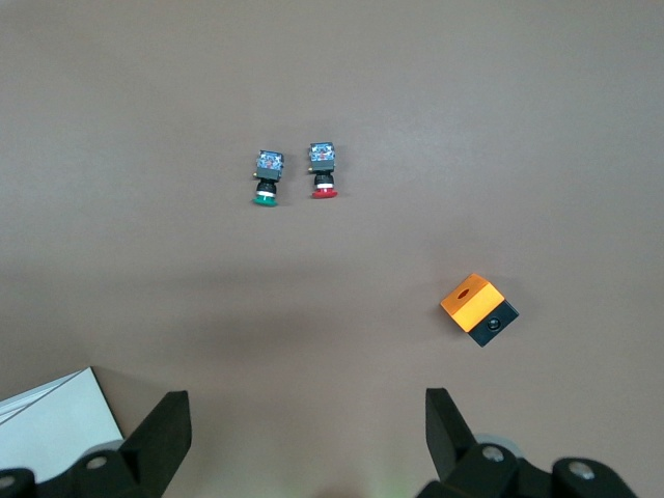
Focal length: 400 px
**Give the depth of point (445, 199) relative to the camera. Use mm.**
In this image, the depth of point (445, 199) is roughly 615 mm.

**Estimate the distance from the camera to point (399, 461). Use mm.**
The distance from the camera to point (399, 461) comes out to 681 mm.

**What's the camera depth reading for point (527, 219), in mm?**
Looking through the camera, point (527, 219) is about 615 mm away.

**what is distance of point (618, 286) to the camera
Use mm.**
In this image, the depth of point (618, 286) is roughly 625 mm.

